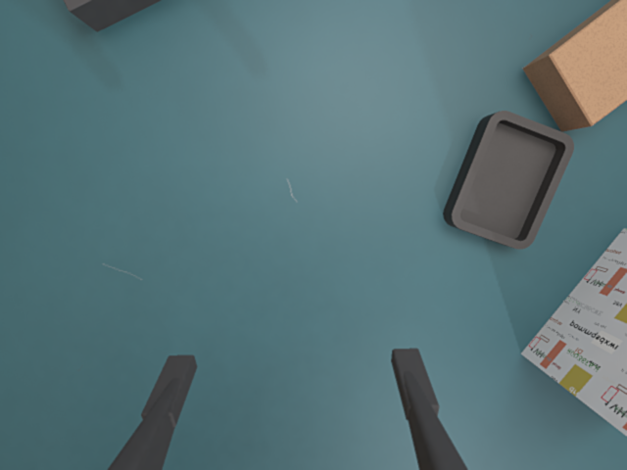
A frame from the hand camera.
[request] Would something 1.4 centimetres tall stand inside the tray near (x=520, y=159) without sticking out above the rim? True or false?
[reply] false
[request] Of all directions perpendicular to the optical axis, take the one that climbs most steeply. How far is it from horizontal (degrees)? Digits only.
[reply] 9
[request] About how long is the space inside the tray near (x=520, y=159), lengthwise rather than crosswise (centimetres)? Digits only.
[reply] 6.2
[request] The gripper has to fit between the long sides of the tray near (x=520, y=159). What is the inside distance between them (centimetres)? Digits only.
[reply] 4.5
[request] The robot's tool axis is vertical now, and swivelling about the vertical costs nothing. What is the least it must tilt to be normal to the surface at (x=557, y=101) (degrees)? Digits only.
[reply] 90
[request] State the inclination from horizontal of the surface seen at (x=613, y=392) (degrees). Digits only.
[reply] 90
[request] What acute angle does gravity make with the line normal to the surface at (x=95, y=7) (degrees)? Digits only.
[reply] 90
